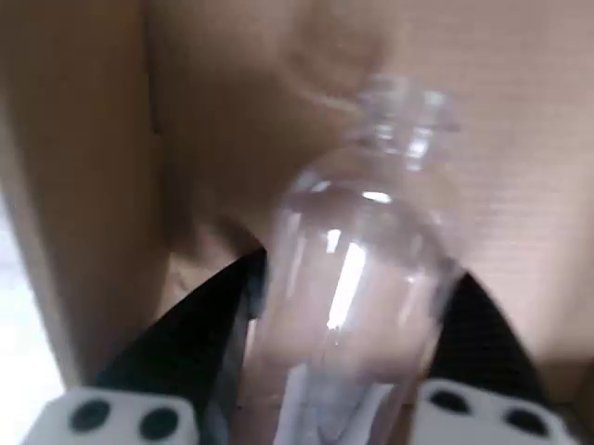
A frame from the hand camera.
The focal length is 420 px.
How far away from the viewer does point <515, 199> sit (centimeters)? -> 12.4 centimeters
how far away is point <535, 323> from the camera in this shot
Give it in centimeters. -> 14.2 centimeters
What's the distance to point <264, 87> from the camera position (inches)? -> 4.5 inches
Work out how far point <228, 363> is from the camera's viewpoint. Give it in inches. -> 3.8 inches
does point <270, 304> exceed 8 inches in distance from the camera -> nope
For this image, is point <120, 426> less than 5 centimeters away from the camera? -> nope
